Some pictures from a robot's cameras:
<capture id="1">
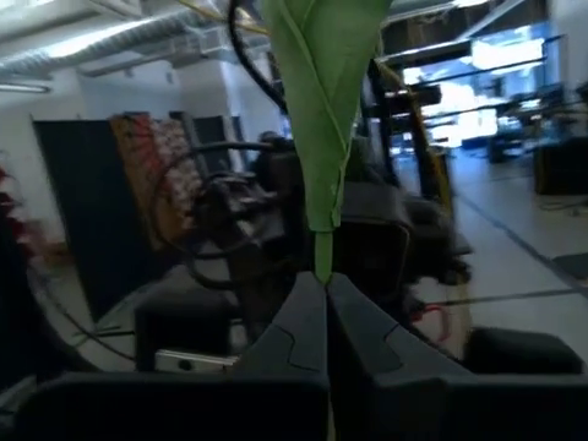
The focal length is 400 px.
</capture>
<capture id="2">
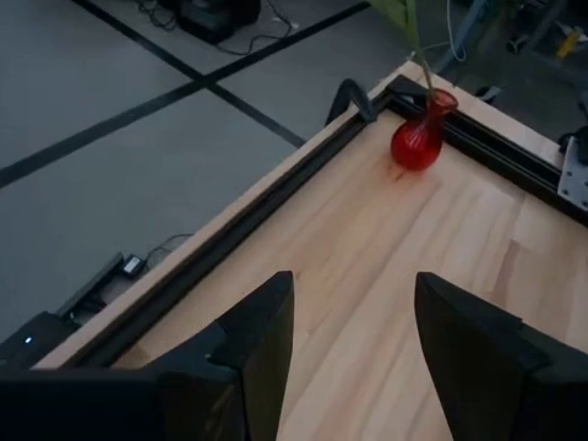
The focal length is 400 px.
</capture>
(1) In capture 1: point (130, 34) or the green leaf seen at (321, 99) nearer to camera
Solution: the green leaf seen at (321, 99)
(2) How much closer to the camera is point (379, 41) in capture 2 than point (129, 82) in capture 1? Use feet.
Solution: 7.8 ft
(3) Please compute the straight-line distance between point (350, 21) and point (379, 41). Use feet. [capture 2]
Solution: ~1.0 ft
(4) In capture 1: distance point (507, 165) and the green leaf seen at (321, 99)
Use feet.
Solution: ~20.7 ft
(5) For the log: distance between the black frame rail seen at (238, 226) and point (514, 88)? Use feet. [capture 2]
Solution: ~9.8 ft
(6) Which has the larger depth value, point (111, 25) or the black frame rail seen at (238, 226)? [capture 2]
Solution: point (111, 25)
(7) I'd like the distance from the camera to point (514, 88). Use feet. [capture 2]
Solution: ~9.0 ft
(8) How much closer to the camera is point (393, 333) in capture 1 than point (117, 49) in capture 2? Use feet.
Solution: 6.5 ft
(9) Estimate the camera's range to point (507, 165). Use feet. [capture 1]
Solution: ~18.4 ft
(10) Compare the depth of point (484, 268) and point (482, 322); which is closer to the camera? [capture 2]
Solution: point (482, 322)
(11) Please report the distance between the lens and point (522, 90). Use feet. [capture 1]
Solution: ~17.5 ft
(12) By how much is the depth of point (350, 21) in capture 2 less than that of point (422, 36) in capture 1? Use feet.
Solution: 8.5 ft
